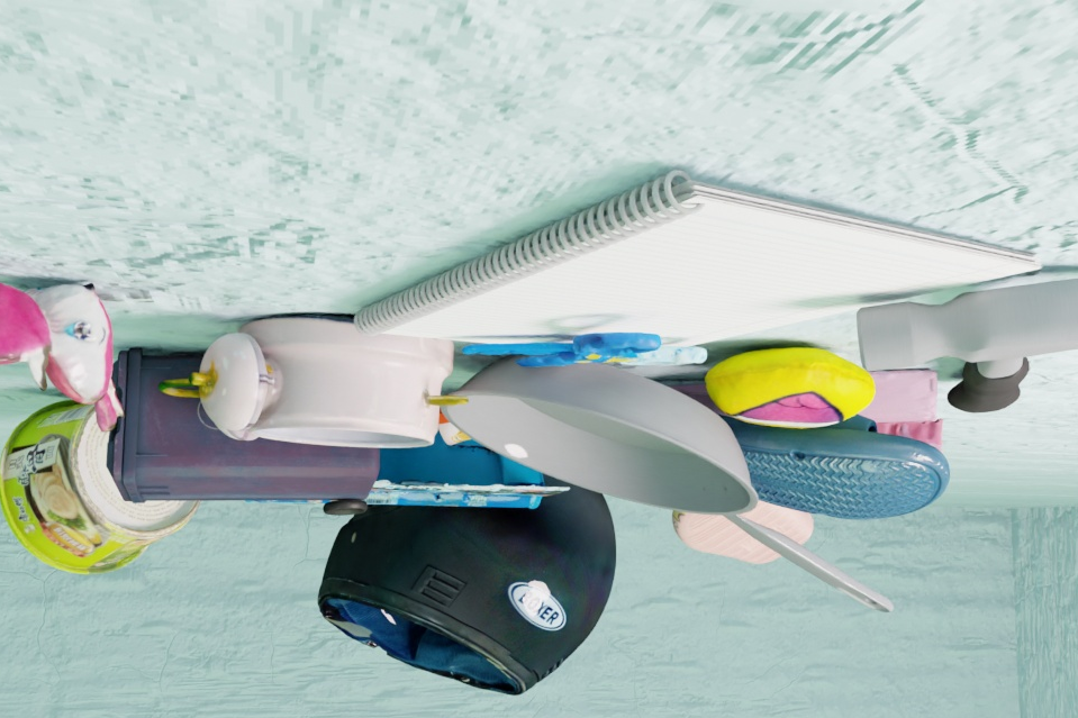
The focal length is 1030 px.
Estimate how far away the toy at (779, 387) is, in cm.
59.5
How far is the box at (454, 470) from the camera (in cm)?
82.6
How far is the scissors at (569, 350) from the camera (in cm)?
52.2
